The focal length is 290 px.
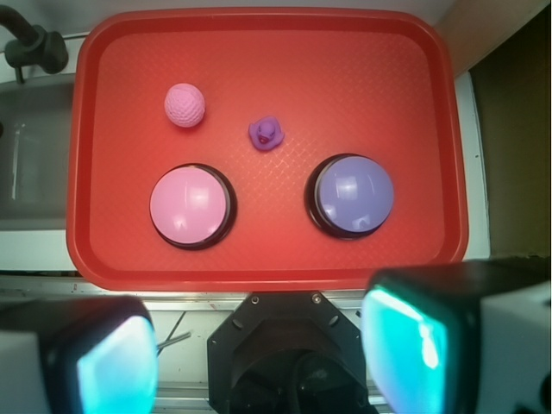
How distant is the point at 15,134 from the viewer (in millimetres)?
291

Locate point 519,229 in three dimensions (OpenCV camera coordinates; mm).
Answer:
(258, 19, 264)

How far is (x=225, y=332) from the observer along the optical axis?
0.255 metres

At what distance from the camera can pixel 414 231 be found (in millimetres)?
292

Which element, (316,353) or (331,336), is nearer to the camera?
(316,353)

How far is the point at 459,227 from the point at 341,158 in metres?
0.148

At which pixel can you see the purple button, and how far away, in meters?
(354, 193), 0.258 meters

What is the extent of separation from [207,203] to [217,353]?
0.134 m

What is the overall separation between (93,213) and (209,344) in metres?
0.173

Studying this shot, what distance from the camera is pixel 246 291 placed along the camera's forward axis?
0.269 m

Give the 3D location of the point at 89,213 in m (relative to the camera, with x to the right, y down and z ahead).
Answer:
(-0.175, 0.002, 0.281)

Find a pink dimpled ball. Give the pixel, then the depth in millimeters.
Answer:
[185,105], 267 millimeters

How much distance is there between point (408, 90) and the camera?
0.305m

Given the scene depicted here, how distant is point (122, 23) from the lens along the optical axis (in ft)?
0.962

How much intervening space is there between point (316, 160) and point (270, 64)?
11.7 cm

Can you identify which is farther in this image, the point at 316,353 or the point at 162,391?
the point at 162,391

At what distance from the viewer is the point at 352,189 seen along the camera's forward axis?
0.259 metres

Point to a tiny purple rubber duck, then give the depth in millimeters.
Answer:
(266,133), 269 millimeters

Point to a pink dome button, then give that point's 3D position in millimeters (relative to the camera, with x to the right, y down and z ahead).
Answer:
[191, 205], at (-63, -5, 252)

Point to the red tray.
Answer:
[345,68]

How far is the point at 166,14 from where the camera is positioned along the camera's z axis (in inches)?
11.59

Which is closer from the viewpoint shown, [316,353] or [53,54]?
[316,353]
